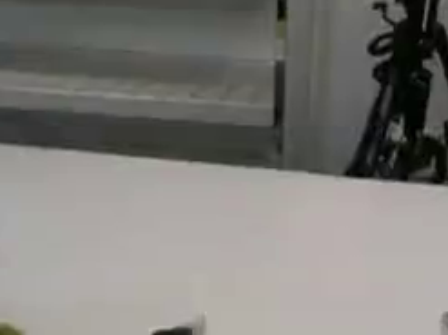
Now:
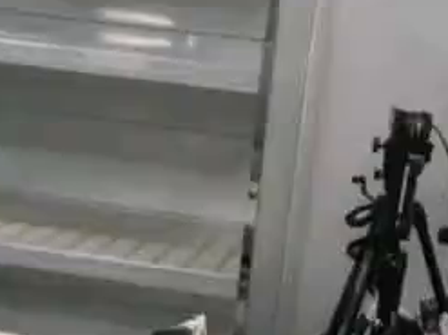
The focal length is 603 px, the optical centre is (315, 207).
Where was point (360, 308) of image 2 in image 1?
[387, 131]
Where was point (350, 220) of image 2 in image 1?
[373, 49]
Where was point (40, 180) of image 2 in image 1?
[64, 32]
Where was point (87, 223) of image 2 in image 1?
[118, 70]
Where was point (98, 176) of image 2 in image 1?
[120, 24]
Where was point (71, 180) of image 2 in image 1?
[94, 29]
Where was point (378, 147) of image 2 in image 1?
out of view
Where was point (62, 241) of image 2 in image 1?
[99, 87]
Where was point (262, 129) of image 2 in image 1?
out of view
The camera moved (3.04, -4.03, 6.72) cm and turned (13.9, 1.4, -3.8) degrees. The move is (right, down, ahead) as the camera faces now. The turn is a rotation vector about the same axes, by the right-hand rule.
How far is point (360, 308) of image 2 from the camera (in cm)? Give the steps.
Same point in image 1: (387, 131)
Lens distortion: small
With the camera's turn undone = (387, 131) rotated by (-13.9, -1.4, 3.8) degrees = (372, 282)
Shift in y = 282 - 308 = -26 px
Pixels from centre = 282 - 207 = 75 px
Depth = (focal length * move down - pixels from centre * move ahead) / shift = (603 * (-4.03) - 75 * 6.72) / (-26) = (-2430.09 - 504) / (-26) = -2934.09 / (-26) = 112.8 cm
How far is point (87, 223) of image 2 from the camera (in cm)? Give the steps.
Same point in image 1: (118, 70)
Lens distortion: small
With the camera's turn undone = (118, 70) rotated by (-13.9, -1.4, 3.8) degrees = (112, 205)
Shift in x = 112 - 87 = 25 px
Pixels from centre = 112 - 315 = -203 px
Depth = (focal length * move right - pixels from centre * move ahead) / shift = (603 * 3.04 - (-203) * 6.72) / 25 = (1833.12 - (-1364.16)) / 25 = 3197.28 / 25 = 127.9 cm
